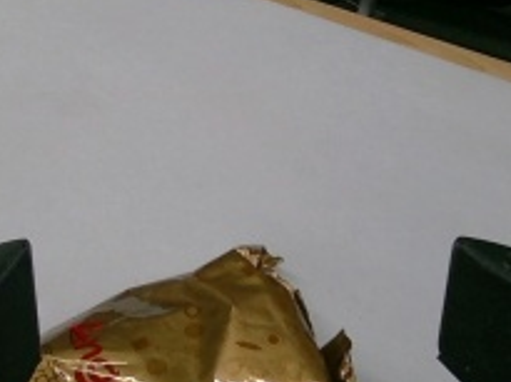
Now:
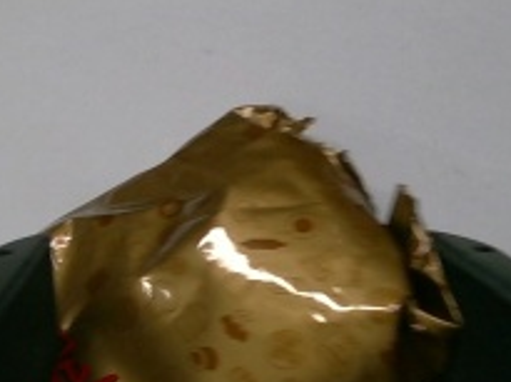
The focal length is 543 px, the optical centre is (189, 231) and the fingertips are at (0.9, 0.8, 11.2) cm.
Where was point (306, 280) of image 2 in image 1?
[271, 372]
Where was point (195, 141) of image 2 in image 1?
[209, 265]
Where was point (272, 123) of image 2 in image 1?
[259, 261]
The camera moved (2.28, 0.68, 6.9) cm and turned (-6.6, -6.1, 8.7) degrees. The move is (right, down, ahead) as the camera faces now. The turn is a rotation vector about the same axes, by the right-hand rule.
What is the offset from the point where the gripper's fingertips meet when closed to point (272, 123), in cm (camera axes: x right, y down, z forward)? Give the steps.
Match in image 1: (259, 261)
Lens distortion: small
With the camera's turn undone = (259, 261) rotated by (6.6, 6.1, -8.7) degrees = (318, 183)
Shift in y = 183 - 123 = 60 px
Pixels from centre = 183 - 231 = -48 px
Depth = (focal length * move down - pixels from centre * move ahead) / shift = (543 * 0.68 - (-48) * 6.9) / 60 = (369.24 - (-331.2)) / 60 = 700.44 / 60 = 11.7 cm
Right of the camera = (x - centre x) * depth / focal length = (272 - 189) * 11.7 / 543 = 1.8 cm
Down from the camera = (y - centre y) * depth / focal length = (123 - 231) * 11.7 / 543 = -2.3 cm
Offset = (right, down, depth) - fingertips = (1.8, -2.3, 11.7) - (0.9, 0.8, 11.2) = (0.9, -3.1, 0.5) cm
Between the fingers? no
